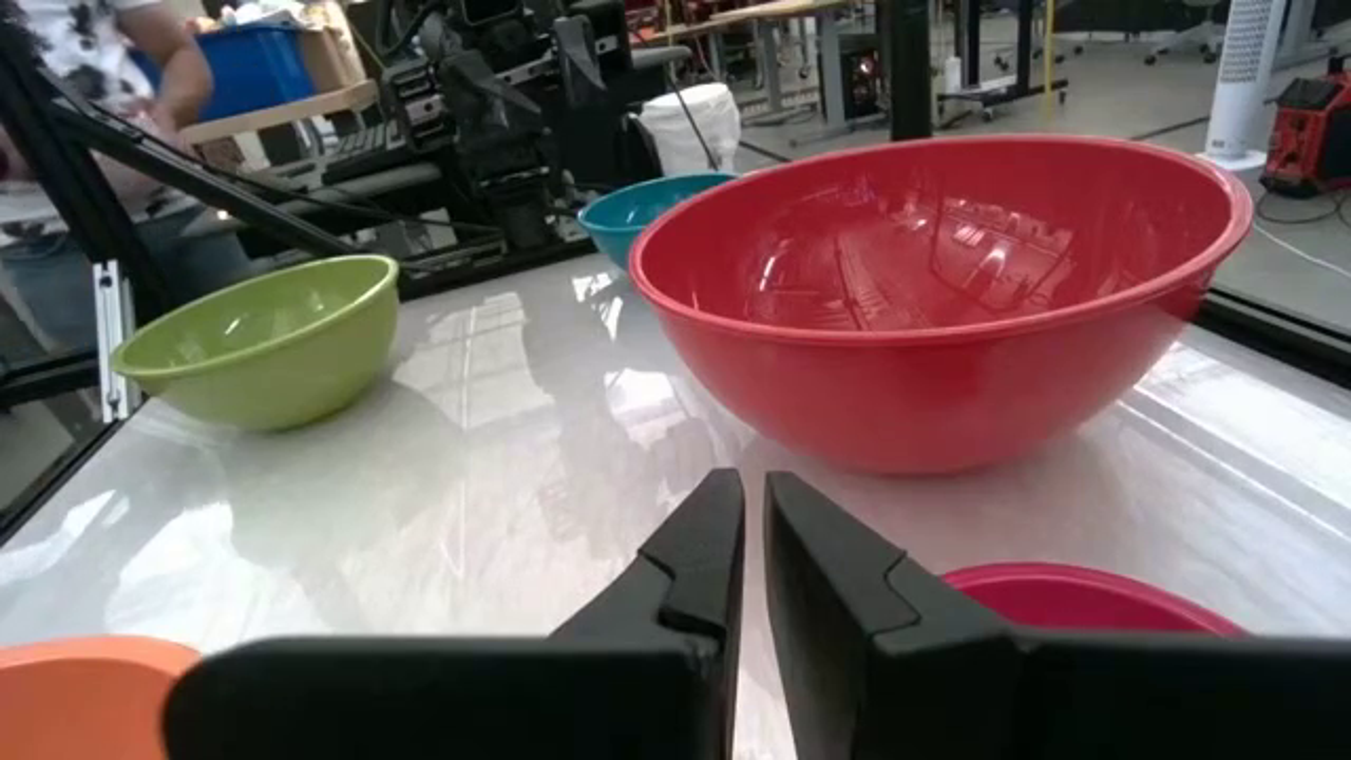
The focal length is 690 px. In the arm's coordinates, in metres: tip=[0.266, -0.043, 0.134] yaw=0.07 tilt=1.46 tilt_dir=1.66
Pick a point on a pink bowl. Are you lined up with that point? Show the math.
Pink bowl: pixel (1079, 598)
Going straight down, the gripper lands: below the image
Gap right in the image ≈ 0.089 m
Gap up in the image ≈ 0.058 m
Image right, in the arm's axes = (cos(yaw), sin(yaw)) = (cos(0.07), sin(0.07)) = (0.998, 0.070)
Image up, in the arm's axes = (-sin(yaw), cos(yaw)) = (-0.070, 0.998)
Move = gap right × image right + gap up × image up = 0.089 × (0.998, 0.070) + 0.058 × (-0.070, 0.998) = (0.085, 0.064) m
Goal = tip + move = (0.266, -0.043) + (0.085, 0.064) = (0.351, 0.021) m
Distance to move = √(0.085² + 0.064²) = 0.106 m
Lined up (within 0.02 m)? 0.106 ≥ 0.02, so no
